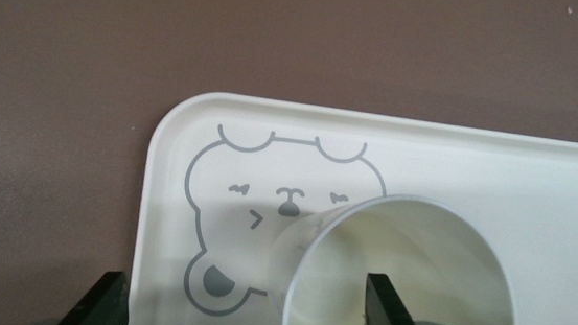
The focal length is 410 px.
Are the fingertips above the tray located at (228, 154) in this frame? no
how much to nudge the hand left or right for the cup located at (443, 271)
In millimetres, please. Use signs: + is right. 83
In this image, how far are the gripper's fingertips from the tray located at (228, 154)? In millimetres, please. 67
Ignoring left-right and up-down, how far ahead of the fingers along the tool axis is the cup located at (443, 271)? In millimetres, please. 7
